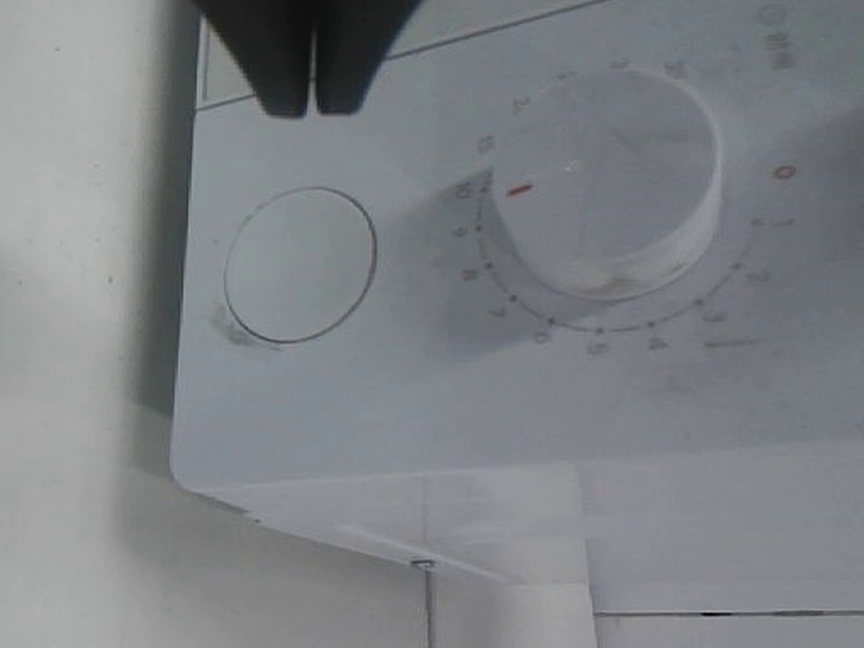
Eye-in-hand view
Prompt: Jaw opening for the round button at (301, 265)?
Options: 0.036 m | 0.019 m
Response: 0.036 m

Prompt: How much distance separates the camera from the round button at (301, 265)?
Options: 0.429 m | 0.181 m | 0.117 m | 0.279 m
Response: 0.181 m

